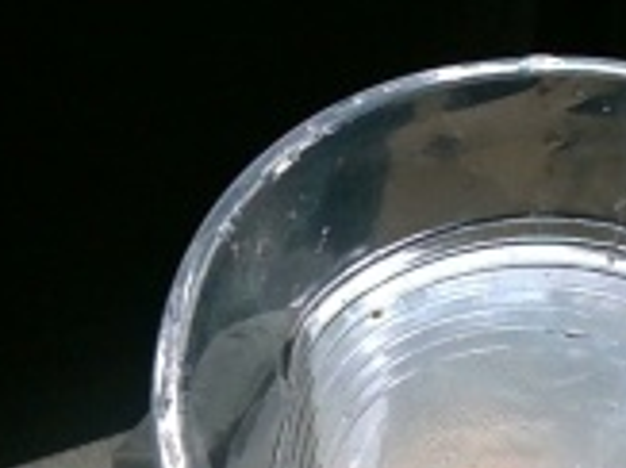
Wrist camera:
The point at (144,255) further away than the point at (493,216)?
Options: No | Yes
Yes

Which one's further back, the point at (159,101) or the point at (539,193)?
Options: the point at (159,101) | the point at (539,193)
the point at (159,101)

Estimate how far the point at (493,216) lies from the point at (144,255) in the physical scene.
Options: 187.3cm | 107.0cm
107.0cm

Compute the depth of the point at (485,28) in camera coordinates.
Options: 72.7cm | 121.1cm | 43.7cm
121.1cm

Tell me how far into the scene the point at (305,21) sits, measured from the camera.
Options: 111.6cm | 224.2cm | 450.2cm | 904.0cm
111.6cm

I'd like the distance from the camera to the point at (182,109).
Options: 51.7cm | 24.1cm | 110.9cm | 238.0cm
110.9cm

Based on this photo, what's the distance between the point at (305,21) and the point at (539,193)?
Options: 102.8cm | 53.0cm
102.8cm

